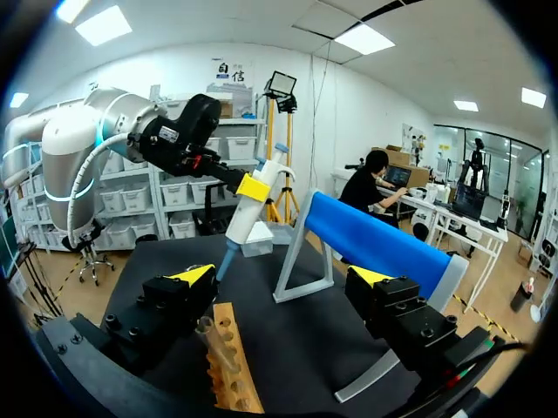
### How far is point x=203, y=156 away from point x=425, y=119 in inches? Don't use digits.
Two hundred twenty-three inches.

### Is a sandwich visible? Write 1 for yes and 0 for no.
0

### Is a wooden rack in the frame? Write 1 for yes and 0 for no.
1

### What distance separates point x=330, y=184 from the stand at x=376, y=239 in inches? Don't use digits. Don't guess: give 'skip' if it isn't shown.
One hundred ten inches.

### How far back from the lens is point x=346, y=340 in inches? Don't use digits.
Eleven inches.

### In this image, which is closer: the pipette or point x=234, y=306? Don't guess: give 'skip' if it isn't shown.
The pipette.

